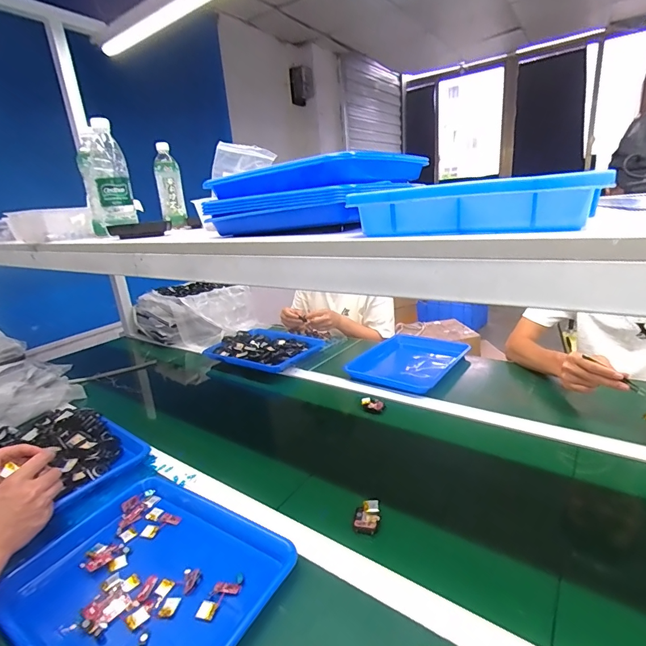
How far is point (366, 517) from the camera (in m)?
0.568
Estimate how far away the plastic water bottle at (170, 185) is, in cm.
103.0
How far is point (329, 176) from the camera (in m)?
0.550
